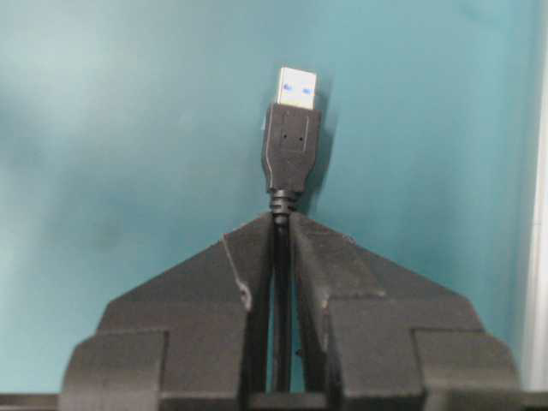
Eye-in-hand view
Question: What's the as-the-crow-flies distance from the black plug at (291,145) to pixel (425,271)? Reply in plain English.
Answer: The distance separating the black plug at (291,145) and pixel (425,271) is roughly 53 millimetres.

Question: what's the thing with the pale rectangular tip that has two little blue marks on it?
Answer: it's a usb plug.

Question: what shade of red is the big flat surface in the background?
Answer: it isn't red, it's a teal blue-green.

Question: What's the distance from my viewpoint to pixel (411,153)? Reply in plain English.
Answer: The depth at pixel (411,153) is 166 millimetres.

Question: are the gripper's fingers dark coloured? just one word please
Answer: yes

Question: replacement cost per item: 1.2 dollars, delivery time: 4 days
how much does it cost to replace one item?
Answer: it costs 1.2 dollars to replace one item.

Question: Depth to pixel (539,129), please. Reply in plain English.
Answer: The distance from the camera to pixel (539,129) is 163 millimetres.

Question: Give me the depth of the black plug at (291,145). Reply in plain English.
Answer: In camera coordinates, the black plug at (291,145) has a depth of 163 millimetres.

